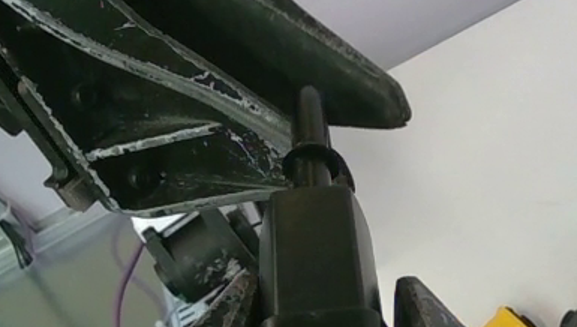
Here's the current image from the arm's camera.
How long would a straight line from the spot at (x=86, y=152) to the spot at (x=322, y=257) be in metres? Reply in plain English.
~0.103m
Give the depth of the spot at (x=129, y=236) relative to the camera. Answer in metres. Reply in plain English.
Maybe 0.794m.
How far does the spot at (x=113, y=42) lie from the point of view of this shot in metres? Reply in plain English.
That's 0.165m.
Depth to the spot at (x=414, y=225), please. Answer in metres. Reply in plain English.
Around 0.636m.
